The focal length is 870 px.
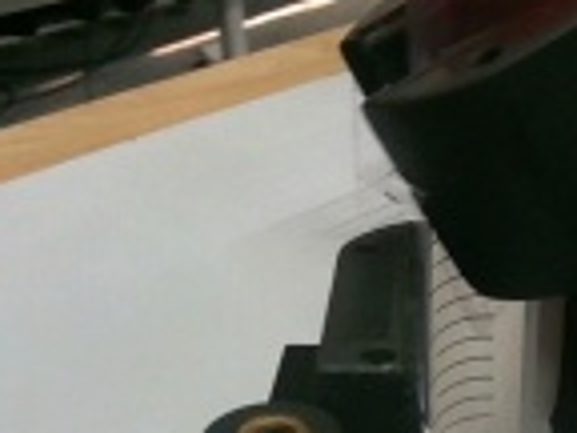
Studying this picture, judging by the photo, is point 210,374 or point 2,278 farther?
point 2,278

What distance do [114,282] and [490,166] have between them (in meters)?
0.30

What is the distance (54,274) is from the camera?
1.190 ft

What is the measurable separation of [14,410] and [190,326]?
0.216ft

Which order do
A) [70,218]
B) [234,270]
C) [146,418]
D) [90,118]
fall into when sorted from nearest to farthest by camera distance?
[146,418] → [234,270] → [70,218] → [90,118]

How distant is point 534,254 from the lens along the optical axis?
0.251 ft

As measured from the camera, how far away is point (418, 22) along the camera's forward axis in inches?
3.17

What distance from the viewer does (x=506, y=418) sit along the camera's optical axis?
8.9cm

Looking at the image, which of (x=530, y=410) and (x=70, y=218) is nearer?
(x=530, y=410)

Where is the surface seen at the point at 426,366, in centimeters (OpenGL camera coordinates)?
(1.5, -1.6, -9.0)

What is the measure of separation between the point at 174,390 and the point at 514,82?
0.814 ft

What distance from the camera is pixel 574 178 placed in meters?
0.07

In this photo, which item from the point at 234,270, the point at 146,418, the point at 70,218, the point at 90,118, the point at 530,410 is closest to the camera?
the point at 530,410

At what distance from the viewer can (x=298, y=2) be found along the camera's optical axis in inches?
94.55

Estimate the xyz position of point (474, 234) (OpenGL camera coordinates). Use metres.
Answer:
(0.017, -0.002, -0.076)

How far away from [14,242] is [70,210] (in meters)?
0.03

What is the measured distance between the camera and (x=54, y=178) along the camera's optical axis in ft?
1.41

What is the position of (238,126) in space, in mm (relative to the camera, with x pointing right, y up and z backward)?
(-24, 46, -460)

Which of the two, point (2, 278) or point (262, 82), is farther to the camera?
point (262, 82)

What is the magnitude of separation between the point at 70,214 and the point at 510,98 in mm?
350

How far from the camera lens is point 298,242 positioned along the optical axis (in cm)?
36.8

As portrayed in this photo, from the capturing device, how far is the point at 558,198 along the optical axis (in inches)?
2.88

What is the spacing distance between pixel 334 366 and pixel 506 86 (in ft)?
0.09
